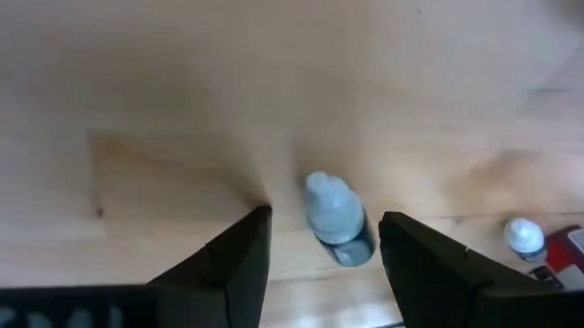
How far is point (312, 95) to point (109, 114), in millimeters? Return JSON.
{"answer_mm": 43}
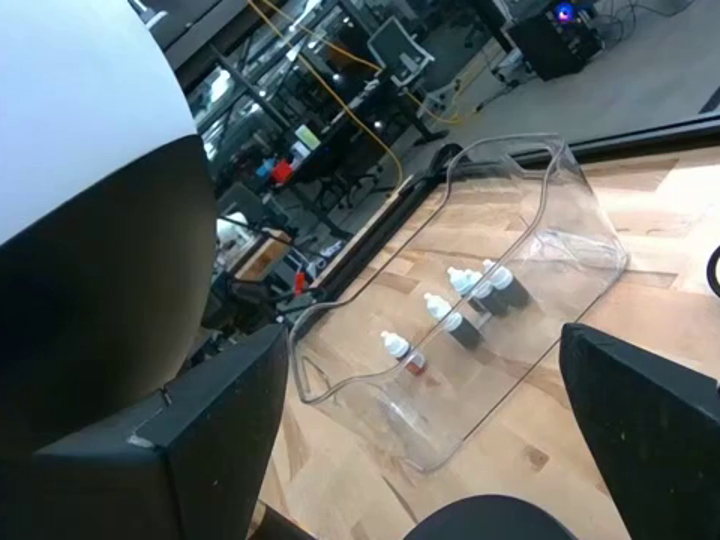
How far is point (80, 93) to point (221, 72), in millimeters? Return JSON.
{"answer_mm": 4334}
